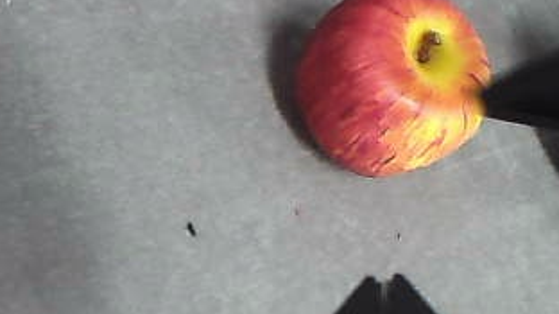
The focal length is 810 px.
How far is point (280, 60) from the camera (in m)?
0.345
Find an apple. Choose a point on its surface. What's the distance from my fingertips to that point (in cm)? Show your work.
Where the fingertips would meet: at (392, 297), depth ≈ 12.3 cm
Apple: at (395, 72), depth ≈ 29.6 cm
Ahead = object depth - fingertip depth = 29.6 - 12.3 = 17.3 cm
Right of the fingertips ≈ 0.2 cm
Down from the fingertips ≈ -4.0 cm
Total distance = √(ahead² + right² + down²) = √(17.3² + 0.2² + (-4.0)²) = 17.8 cm
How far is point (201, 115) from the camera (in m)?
0.315
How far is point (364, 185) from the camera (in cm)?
34.2
